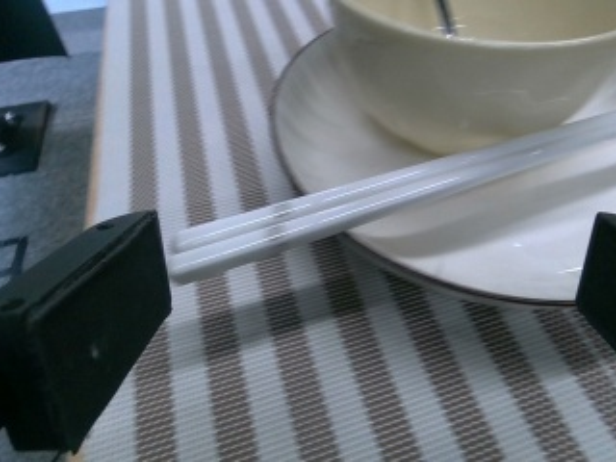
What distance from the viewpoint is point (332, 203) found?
0.421 ft

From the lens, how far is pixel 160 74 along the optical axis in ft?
0.81

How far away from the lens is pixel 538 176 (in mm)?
173

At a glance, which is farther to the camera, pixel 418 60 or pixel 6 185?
pixel 6 185

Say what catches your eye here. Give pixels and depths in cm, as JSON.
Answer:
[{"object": "plate", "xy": [538, 253], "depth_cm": 14.8}, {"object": "white chopsticks", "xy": [439, 183], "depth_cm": 13.3}, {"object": "bowl", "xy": [486, 79], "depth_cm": 12.2}]

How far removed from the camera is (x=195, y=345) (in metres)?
0.14

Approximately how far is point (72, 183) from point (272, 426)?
113.5 centimetres

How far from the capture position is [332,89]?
0.667 feet

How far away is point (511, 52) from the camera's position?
0.11 m

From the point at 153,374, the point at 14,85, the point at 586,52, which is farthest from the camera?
the point at 14,85

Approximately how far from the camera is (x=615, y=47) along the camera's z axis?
0.373ft

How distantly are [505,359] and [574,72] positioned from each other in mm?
93

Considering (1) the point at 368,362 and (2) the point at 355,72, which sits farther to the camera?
(2) the point at 355,72

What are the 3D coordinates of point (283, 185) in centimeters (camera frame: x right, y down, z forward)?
(-1.0, -2.0, 18.5)

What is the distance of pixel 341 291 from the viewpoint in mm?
152

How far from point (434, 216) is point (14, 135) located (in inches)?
52.38

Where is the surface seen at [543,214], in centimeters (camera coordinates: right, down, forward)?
(9.5, -0.7, 16.0)

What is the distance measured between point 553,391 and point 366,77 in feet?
0.41
